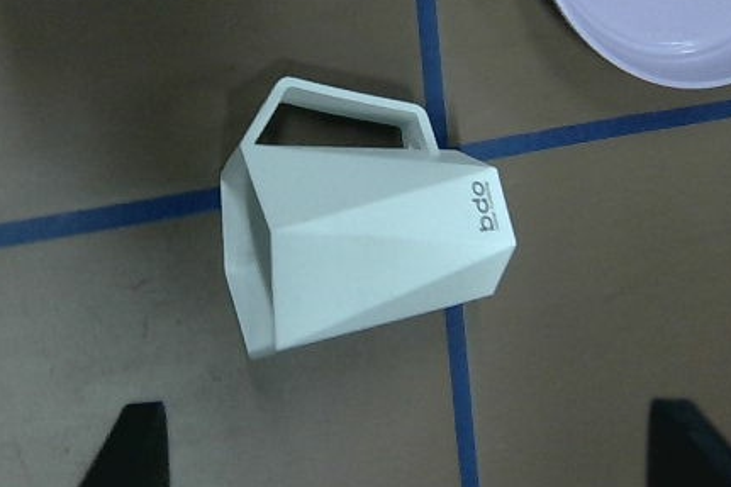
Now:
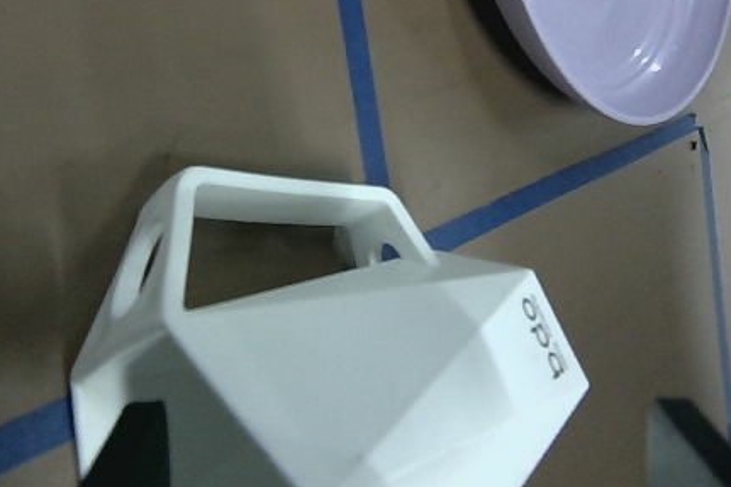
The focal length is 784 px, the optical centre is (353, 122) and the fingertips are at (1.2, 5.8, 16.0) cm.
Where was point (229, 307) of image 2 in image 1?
[278, 148]
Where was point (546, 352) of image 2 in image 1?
[482, 215]
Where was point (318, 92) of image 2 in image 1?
[393, 43]
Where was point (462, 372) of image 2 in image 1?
[399, 204]
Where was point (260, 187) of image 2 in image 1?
[329, 94]
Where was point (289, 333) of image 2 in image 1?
[297, 162]
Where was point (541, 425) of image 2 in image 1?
[457, 250]
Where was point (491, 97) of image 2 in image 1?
[548, 55]
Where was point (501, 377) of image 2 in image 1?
[431, 216]
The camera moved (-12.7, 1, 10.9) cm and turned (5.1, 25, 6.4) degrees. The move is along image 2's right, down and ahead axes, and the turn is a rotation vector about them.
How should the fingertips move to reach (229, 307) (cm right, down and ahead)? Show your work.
Match in image 1: (278, 148)
Lens distortion: small
Corrected for the turn = (278, 148) rotated by (-5.1, -25, -6.4) degrees = (-101, 260)
Shift in x = -101 - 229 = -330 px
Pixels from centre = -101 - 353 = -454 px
Depth = (focal length * move right - pixels from centre * move ahead) / shift = (784 * (-12.7) - (-454) * 10.9) / (-330) = (-9956.8 - (-4948.6)) / (-330) = -5008.2 / (-330) = 15.2 cm
Right of the camera = (x - centre x) * depth / focal length = (229 - 353) * 15.2 / 784 = -2.4 cm
Down from the camera = (y - centre y) * depth / focal length = (307 - 122) * 15.2 / 784 = 3.6 cm
Offset = (right, down, depth) - fingertips = (-2.4, 3.6, 15.2) - (1.2, 5.8, 16.0) = (-3.6, -2.2, -0.8) cm
Would the fingertips close on that exact spot? no
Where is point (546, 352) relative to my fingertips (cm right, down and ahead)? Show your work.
Match in image 1: (482, 215)
Lens distortion: small
Corrected for the turn = (482, 215) rotated by (-5.1, -25, -6.4) degrees = (147, 295)
Shift in x = 147 - 546 = -399 px
Pixels from centre = 147 - 353 = -206 px
Depth = (focal length * move right - pixels from centre * move ahead) / shift = (784 * (-12.7) - (-206) * 10.9) / (-399) = (-9956.8 - (-2245.4)) / (-399) = -7711.4 / (-399) = 19.3 cm
Right of the camera = (x - centre x) * depth / focal length = (546 - 353) * 19.3 / 784 = 4.8 cm
Down from the camera = (y - centre y) * depth / focal length = (352 - 122) * 19.3 / 784 = 5.7 cm
Offset = (right, down, depth) - fingertips = (4.8, 5.7, 19.3) - (1.2, 5.8, 16.0) = (3.6, -0.1, 3.3) cm
Would the fingertips close on that exact spot? no
